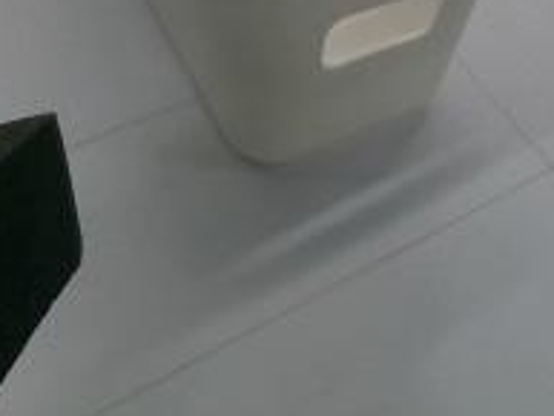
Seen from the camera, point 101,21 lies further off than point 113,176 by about 3.7 cm.
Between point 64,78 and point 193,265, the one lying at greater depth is point 64,78.
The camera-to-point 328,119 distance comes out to 21.2 cm.
